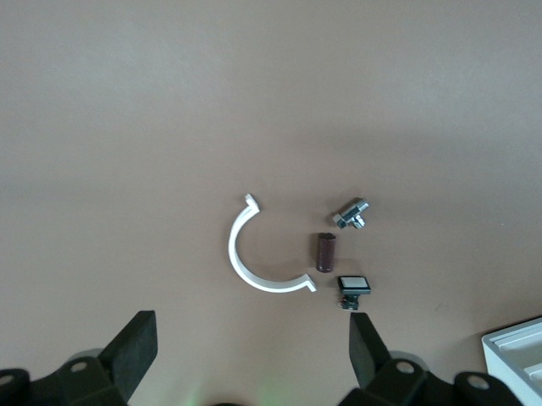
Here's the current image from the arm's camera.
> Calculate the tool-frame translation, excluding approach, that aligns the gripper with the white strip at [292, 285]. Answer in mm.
right: 42mm, down: 106mm
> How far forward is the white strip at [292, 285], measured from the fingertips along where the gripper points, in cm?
roughly 38.5cm
